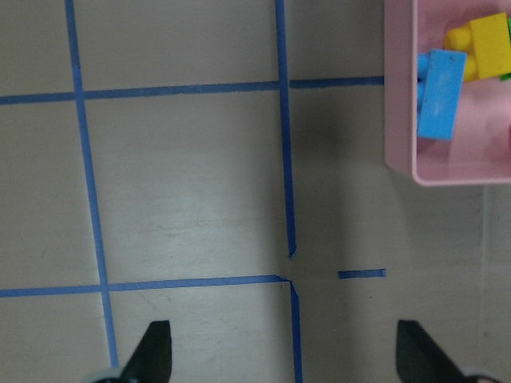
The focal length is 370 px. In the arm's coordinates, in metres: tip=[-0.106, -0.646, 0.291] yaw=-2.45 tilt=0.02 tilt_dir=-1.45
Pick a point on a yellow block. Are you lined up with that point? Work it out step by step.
Yellow block: at (483, 37)
Spot straight below the gripper: (267, 215)
Error right in the picture ~ 0.236 m
Error up in the picture ~ 0.197 m
Picture right, in the arm's axes = (cos(yaw), sin(yaw)) = (cos(-2.45), sin(-2.45)) = (-0.770, -0.638)
Picture up, in the arm's axes = (-sin(yaw), cos(yaw)) = (0.638, -0.770)
Move = error right * picture right + error up * picture up = 0.236 * (-0.770, -0.638) + 0.197 * (0.638, -0.770) = (-0.056, -0.302) m
Target = tip + move = (-0.106, -0.646) + (-0.056, -0.302) = (-0.162, -0.948) m
Distance to move = sqrt((-0.056)**2 + (-0.302)**2) = 0.307 m
Lined up (within 0.02 m)? 0.307 >= 0.02, so no
